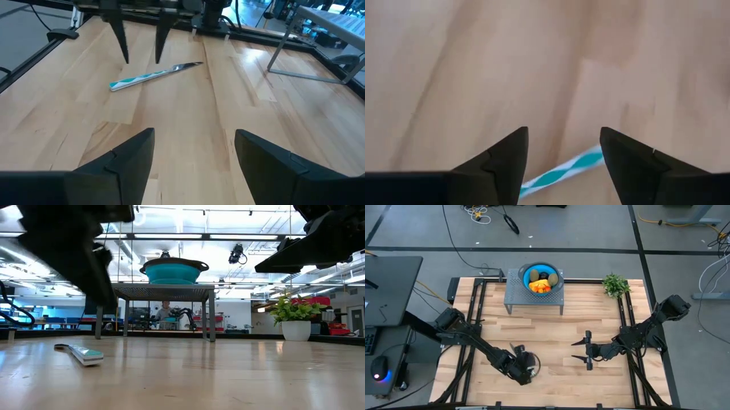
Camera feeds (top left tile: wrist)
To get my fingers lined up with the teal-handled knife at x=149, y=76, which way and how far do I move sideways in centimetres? left by 7.1
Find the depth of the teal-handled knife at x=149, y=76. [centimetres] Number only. 36.1
